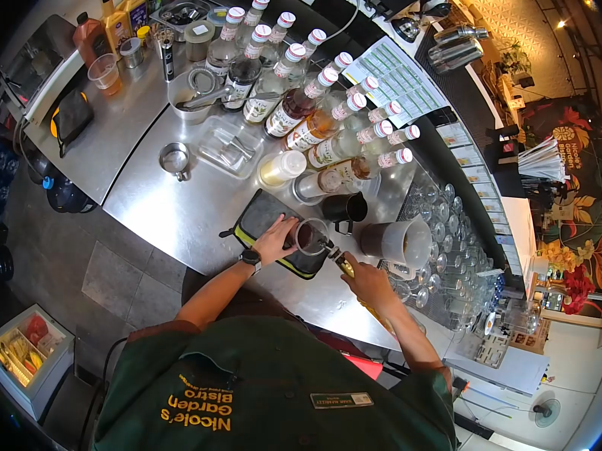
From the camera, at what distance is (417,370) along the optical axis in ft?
1.166

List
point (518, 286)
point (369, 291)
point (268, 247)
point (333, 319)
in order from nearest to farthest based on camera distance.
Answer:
point (369, 291), point (268, 247), point (333, 319), point (518, 286)

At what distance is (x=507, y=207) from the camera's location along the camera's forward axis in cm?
97.2

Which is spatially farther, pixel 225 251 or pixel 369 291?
pixel 225 251

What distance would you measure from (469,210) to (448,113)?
3.192 feet

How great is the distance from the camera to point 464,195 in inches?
43.18

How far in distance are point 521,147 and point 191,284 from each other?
116.8cm

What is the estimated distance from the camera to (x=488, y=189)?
585mm

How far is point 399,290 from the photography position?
78.0 cm

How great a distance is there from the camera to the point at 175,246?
52.1 centimetres

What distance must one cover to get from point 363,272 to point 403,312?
0.119 meters

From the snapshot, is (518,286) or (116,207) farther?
(518,286)

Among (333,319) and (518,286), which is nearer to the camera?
(333,319)

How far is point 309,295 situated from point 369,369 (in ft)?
1.578

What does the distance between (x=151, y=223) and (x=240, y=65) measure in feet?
1.398

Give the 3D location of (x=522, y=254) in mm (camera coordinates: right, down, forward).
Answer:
(1305, 169, 878)

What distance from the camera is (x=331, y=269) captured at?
0.704 metres

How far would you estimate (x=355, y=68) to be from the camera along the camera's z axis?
491 mm

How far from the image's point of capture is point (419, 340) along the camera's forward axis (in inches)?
14.85

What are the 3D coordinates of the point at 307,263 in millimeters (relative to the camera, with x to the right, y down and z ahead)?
(17, 113, 676)

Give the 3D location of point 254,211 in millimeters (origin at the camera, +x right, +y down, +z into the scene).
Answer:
(-123, -38, 609)

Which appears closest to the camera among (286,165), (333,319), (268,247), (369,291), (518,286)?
(369,291)

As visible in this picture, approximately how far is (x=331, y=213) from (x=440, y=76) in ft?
1.703
